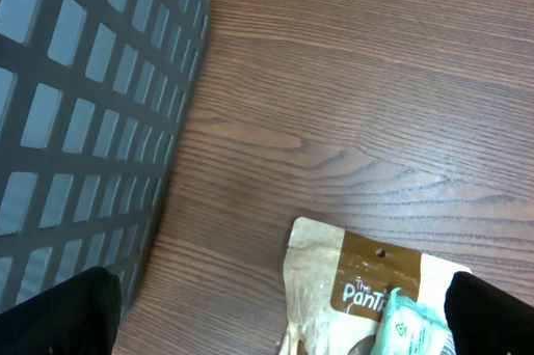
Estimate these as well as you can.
> Would tapping the grey basket at (75, 54) from the left move it closer to the middle of the image?
yes
> Going by the picture, should the grey basket at (75, 54) be shifted right or left to make it less off-centre?
right
